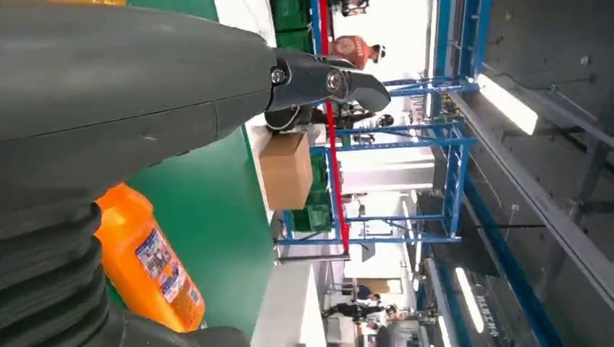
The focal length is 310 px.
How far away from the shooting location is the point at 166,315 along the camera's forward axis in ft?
1.292

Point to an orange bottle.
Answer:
(145,264)
